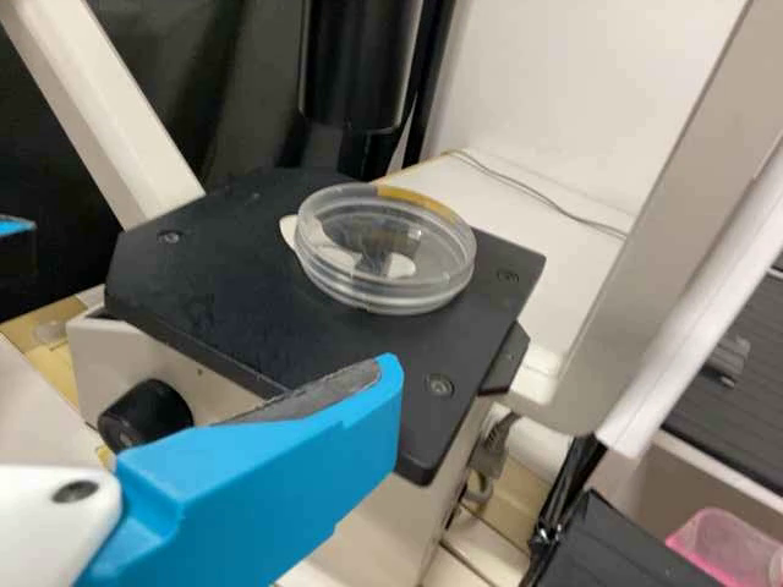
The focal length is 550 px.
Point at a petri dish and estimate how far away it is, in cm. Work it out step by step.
Pixel: (387, 292)
Opposite edges: (293, 232), (473, 268)
Apparent size = √((473 − 293)² + (268 − 232)²) = 184 px
Physical size ≈ 9.1 cm
Distance = focal length × physical size ÷ apparent size = 550 × 9.1 ÷ 184 = 27.2 cm
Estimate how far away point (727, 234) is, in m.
0.199
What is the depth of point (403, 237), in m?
0.307
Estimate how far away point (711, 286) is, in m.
0.209
